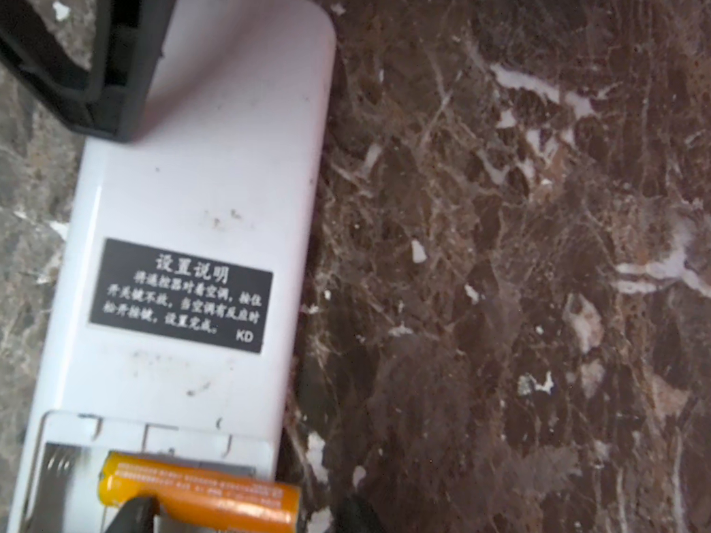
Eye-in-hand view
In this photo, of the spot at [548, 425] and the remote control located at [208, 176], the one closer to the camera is the remote control located at [208, 176].
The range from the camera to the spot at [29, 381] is 9.3 centimeters.
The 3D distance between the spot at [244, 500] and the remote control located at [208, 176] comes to 6.4 centimeters.
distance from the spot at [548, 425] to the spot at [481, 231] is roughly 5.7 centimeters
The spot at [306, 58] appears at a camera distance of 11.4 centimeters.
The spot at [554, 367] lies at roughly 15.7 centimeters from the camera.
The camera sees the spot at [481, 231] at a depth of 15.2 centimeters.
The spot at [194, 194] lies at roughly 9.7 centimeters from the camera.
